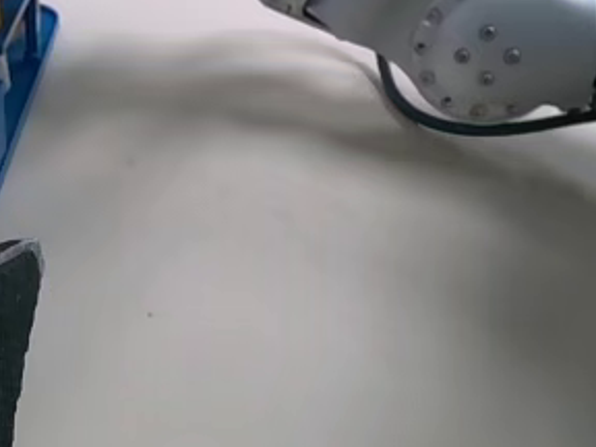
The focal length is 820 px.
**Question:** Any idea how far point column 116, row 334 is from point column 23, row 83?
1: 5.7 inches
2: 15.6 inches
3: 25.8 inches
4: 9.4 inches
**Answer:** 1: 5.7 inches

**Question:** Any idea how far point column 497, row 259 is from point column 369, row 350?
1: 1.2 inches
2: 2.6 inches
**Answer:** 2: 2.6 inches

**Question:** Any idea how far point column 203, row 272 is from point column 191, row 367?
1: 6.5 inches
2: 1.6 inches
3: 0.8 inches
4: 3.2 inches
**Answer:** 2: 1.6 inches

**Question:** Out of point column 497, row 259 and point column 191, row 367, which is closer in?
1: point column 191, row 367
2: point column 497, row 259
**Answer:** 1: point column 191, row 367

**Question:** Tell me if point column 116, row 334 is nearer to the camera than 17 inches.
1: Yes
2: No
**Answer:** 1: Yes

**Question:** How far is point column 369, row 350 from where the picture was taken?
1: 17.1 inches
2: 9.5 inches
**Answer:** 2: 9.5 inches

